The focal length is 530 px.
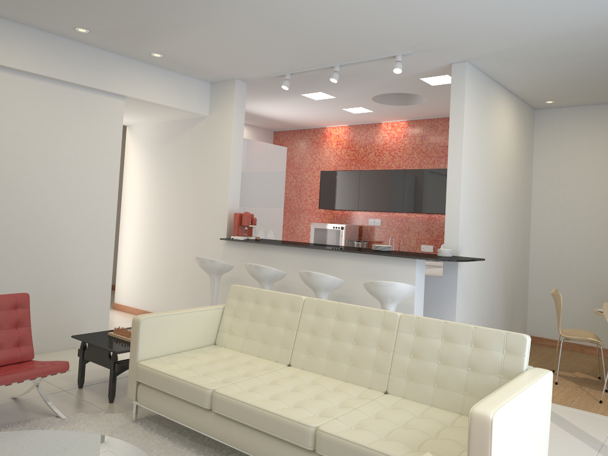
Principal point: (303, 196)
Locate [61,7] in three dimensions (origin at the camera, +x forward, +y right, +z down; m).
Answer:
(4.51, -2.08, -1.63)

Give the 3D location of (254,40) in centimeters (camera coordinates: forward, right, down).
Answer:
(509, -48, -151)

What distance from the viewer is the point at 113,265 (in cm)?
968

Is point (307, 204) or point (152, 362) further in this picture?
point (307, 204)

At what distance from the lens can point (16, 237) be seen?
506 centimetres

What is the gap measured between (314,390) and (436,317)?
8.11 ft

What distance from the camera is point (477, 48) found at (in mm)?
4977

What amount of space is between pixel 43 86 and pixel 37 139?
0.53 m

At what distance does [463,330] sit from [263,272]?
260 cm

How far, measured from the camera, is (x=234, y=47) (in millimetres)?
5325

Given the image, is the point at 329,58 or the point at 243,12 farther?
the point at 329,58

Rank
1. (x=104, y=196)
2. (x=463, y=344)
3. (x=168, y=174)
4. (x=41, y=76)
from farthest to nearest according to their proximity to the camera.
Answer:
1. (x=168, y=174)
2. (x=104, y=196)
3. (x=41, y=76)
4. (x=463, y=344)

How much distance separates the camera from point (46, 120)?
527 centimetres

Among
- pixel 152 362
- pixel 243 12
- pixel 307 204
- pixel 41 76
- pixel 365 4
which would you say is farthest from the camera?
pixel 307 204

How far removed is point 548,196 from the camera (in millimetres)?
7088

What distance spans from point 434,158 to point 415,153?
1.16 feet

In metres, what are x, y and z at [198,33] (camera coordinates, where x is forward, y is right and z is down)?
(4.98, -1.00, -1.55)

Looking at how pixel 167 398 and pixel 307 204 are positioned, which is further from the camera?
pixel 307 204

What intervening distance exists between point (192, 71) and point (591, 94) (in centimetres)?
482

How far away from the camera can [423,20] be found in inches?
172

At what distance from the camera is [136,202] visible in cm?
767

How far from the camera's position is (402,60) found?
5.47m

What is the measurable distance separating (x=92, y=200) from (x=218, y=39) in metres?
2.21
